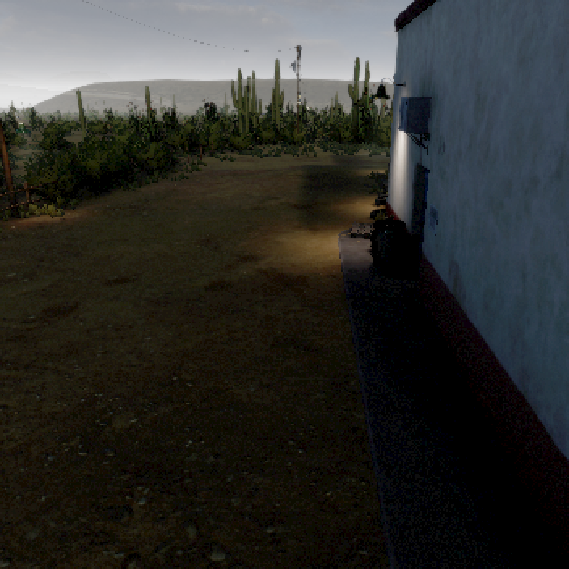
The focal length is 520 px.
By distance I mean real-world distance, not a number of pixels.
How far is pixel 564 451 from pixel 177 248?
9.84 metres

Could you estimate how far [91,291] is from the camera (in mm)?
9632

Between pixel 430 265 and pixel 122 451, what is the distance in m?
5.52

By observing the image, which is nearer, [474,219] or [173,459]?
[173,459]

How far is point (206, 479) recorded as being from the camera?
190 inches

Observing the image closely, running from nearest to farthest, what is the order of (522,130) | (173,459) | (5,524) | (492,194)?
1. (5,524)
2. (522,130)
3. (173,459)
4. (492,194)

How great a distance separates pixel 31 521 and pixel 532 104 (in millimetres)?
5658

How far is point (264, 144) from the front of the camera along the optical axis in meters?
46.0

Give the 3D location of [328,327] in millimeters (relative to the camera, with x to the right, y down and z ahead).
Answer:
(705, 674, 8050)

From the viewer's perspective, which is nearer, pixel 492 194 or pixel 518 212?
pixel 518 212

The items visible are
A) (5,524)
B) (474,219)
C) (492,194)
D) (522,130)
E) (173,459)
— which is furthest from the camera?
(474,219)

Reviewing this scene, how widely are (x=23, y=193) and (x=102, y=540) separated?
21769 millimetres

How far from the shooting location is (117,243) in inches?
508

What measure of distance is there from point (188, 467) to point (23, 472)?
1549 millimetres

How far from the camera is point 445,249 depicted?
753 cm

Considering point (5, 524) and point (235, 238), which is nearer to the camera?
point (5, 524)

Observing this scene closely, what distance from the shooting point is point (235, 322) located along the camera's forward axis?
27.1 feet

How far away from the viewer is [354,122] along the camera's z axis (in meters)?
50.0

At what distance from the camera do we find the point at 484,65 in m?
5.94

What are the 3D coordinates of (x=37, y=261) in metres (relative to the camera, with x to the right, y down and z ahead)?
(-5.42, -0.51, 11.67)

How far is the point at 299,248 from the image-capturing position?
1238cm

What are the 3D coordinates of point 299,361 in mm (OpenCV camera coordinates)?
(218, 1048, 7010)

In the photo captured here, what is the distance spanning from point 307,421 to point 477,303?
95.1 inches
